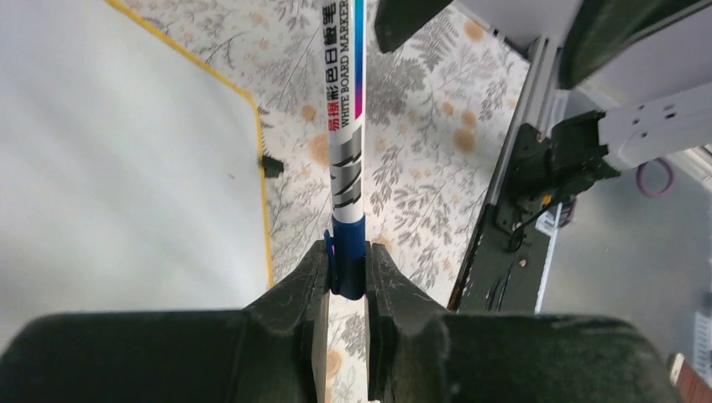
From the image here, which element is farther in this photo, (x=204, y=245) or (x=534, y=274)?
(x=534, y=274)

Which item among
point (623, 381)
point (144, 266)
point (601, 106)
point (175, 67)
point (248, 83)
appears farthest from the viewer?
point (601, 106)

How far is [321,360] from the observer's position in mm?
89

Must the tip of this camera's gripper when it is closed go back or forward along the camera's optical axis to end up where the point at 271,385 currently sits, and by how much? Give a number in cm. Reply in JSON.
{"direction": "back", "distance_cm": 9.7}

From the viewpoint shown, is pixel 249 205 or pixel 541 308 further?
pixel 541 308

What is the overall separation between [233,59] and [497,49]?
44.9cm

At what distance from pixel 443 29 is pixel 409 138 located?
222 millimetres

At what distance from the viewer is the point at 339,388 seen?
0.399 m

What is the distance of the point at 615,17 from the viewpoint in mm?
91

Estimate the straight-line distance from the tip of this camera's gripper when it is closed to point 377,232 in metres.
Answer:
0.314

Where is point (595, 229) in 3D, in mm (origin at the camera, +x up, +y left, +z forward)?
(-41, -401, 602)

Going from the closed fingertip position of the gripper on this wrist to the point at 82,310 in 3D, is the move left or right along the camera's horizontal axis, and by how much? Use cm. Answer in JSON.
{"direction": "left", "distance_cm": 15.0}

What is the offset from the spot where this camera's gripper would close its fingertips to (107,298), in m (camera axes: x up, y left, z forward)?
(-0.037, 0.146, 0.063)

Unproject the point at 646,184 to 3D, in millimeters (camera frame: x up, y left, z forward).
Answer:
(40, -552, 681)

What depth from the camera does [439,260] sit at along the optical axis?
1.587ft

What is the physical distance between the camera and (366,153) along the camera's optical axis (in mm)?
484

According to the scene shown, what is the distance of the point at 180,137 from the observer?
293mm

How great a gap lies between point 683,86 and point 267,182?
0.774 metres

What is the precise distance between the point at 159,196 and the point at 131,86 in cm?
8.1

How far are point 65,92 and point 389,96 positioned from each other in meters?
0.390

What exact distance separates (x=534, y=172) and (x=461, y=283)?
0.633 ft

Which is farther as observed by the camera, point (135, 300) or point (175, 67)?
point (175, 67)

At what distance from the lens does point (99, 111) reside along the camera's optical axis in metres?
0.228

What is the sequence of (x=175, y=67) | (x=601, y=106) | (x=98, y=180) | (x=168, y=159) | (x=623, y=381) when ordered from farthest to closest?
(x=601, y=106)
(x=175, y=67)
(x=168, y=159)
(x=98, y=180)
(x=623, y=381)

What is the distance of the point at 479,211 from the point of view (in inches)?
20.78

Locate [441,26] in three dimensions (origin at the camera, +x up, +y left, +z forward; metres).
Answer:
(0.296, -0.138, 0.594)

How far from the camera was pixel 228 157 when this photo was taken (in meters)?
0.349
